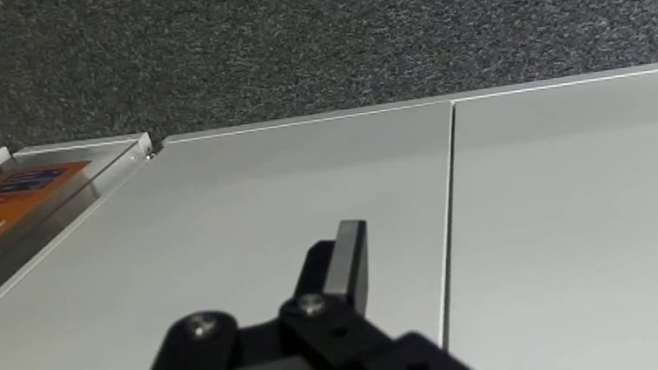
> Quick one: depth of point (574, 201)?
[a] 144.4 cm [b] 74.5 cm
b
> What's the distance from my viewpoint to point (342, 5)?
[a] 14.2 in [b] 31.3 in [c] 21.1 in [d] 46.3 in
d
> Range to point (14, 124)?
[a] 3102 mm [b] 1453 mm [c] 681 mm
b
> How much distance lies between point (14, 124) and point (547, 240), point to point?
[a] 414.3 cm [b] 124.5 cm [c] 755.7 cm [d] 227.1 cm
b
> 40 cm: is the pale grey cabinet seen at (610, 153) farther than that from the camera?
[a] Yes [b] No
a
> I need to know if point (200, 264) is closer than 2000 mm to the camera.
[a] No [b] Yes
b
